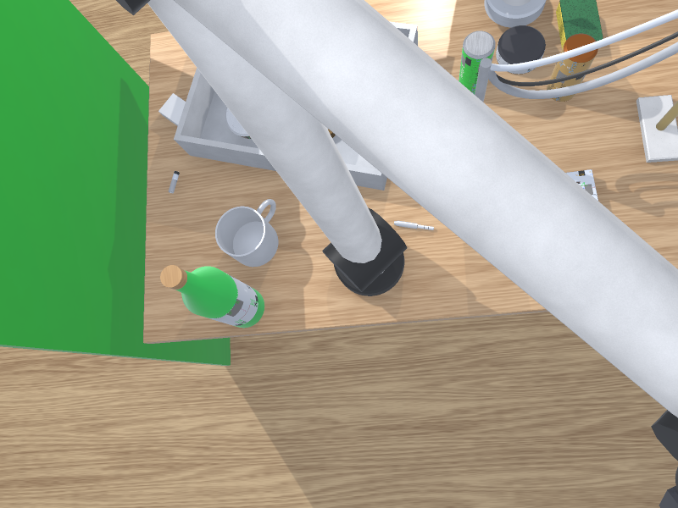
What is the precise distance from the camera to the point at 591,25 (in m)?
0.979

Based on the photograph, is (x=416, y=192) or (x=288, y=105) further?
(x=288, y=105)

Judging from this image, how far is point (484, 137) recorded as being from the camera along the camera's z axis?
0.309 m

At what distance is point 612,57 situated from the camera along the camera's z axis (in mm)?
997

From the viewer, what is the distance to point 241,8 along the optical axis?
30.3cm

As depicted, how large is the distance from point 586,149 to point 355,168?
0.416 metres

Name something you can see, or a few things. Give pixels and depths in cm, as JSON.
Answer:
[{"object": "can", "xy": [473, 56], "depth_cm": 89.6}, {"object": "sponge", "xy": [578, 19], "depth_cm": 98.6}, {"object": "bottle", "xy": [215, 295], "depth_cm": 78.7}]

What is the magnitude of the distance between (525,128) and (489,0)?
25.9 centimetres

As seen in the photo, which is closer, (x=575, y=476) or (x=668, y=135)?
(x=668, y=135)

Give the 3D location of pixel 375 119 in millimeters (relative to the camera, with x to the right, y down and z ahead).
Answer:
(21, -77, 310)

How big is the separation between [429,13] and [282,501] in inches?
55.49

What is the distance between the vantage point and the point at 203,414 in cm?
174.7

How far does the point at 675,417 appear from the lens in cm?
36.6

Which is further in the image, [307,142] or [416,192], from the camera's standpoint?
[307,142]

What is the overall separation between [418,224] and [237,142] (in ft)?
1.299

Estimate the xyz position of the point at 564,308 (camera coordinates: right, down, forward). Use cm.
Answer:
(14.0, 3.4, 33.5)

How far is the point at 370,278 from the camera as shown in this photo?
0.859 meters

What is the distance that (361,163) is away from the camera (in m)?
1.021
